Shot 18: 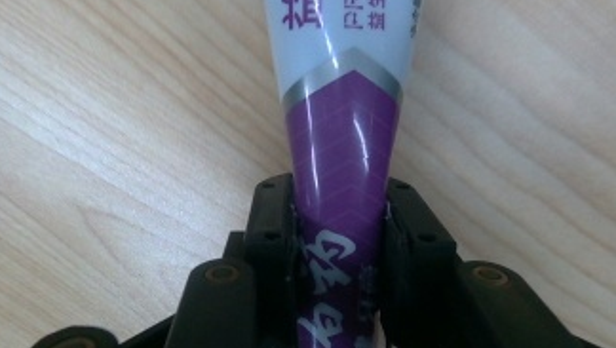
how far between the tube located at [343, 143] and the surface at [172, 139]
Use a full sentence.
The direct distance between the tube located at [343, 143] and the surface at [172, 139] works out to 67 millimetres.
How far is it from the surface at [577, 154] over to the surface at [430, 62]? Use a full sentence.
Measured point to point, the surface at [577, 154] and the surface at [430, 62] are 58 millimetres apart.
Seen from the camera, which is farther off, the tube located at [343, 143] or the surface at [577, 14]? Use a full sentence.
Out of the tube located at [343, 143] and the surface at [577, 14], the one further from the camera is the surface at [577, 14].
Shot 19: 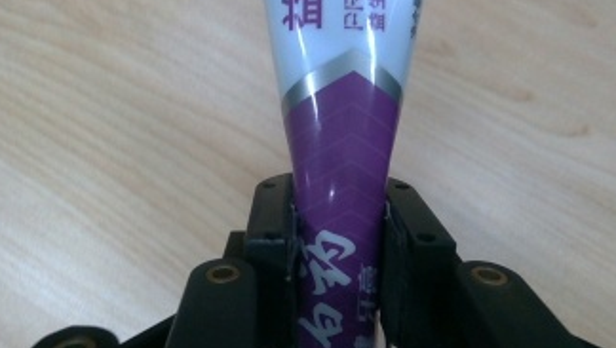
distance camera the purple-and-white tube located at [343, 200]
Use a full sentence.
The camera is separated from the purple-and-white tube located at [343, 200] by 84 millimetres.
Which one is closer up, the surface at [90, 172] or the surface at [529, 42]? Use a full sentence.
In the comparison between the surface at [90, 172] and the surface at [529, 42], the closer to the camera is the surface at [90, 172].
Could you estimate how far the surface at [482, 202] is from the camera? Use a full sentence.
The camera sees the surface at [482, 202] at a depth of 205 millimetres.
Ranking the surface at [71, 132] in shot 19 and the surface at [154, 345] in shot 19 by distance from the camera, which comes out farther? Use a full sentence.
Of the surface at [71, 132] in shot 19 and the surface at [154, 345] in shot 19, the camera is farther from the surface at [71, 132] in shot 19.
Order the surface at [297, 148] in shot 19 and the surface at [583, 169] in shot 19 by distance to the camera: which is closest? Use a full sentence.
Of the surface at [297, 148] in shot 19 and the surface at [583, 169] in shot 19, the one in front from the camera's view is the surface at [297, 148] in shot 19.
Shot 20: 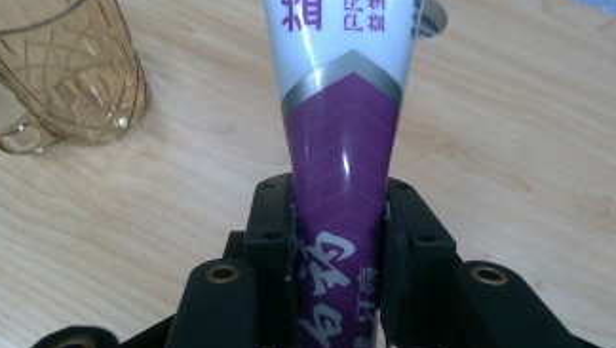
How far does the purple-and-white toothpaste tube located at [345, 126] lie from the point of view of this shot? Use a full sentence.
The z-distance from the camera to the purple-and-white toothpaste tube located at [345, 126] is 83 millimetres.
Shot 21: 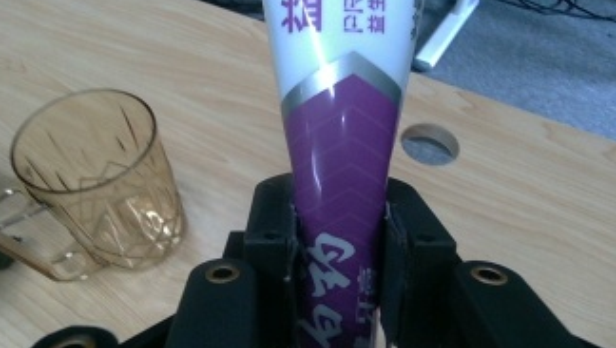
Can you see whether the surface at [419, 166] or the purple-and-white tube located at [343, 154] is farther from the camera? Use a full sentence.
Comparing how far the surface at [419, 166] and the purple-and-white tube located at [343, 154] are from the camera, the farther is the surface at [419, 166].
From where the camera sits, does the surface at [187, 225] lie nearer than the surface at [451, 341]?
no
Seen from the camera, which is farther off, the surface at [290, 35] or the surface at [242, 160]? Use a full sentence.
Depth comparison of the surface at [290, 35] and the surface at [242, 160]: the farther is the surface at [242, 160].
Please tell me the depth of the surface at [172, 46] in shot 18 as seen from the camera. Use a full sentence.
The range from the camera to the surface at [172, 46] in shot 18 is 125 millimetres.
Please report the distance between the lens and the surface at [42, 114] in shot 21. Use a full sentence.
The depth at the surface at [42, 114] in shot 21 is 235 millimetres.
